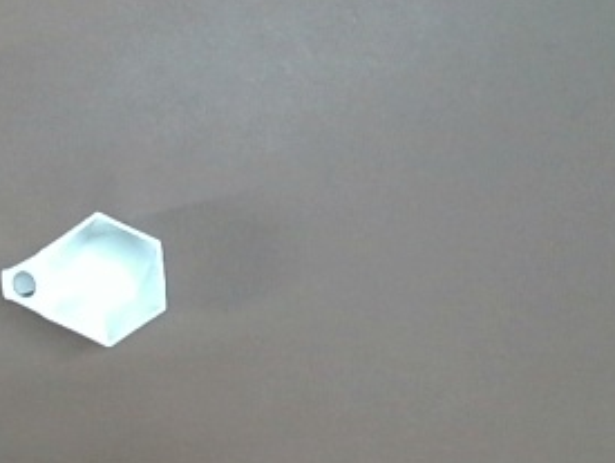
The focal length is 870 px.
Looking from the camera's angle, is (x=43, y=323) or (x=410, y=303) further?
(x=410, y=303)

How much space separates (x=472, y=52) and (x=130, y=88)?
0.253 metres

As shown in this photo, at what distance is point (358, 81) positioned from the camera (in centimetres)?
66.0

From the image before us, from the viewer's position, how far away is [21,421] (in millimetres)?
636

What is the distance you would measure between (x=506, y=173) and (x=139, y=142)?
275mm

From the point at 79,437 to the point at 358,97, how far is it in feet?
1.093

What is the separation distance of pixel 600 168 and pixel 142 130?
0.343m

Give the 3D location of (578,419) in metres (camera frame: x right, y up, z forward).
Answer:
(0.206, -0.146, 0.703)

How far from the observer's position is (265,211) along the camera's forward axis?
0.656 metres

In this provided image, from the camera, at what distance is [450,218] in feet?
2.222

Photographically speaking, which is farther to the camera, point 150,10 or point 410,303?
point 410,303

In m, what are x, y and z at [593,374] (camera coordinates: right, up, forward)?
(0.216, -0.111, 0.702)

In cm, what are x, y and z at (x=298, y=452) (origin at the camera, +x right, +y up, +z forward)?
(-0.8, -17.2, 67.1)

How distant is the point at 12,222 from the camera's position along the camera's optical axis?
2.056ft

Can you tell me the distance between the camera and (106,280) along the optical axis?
23.22 inches

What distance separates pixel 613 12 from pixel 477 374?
11.23 inches

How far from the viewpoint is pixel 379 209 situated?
669mm

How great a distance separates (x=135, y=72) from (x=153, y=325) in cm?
18.9

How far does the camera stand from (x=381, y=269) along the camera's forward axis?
0.672 meters

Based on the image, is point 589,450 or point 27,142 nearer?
point 27,142

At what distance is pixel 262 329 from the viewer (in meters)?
0.661
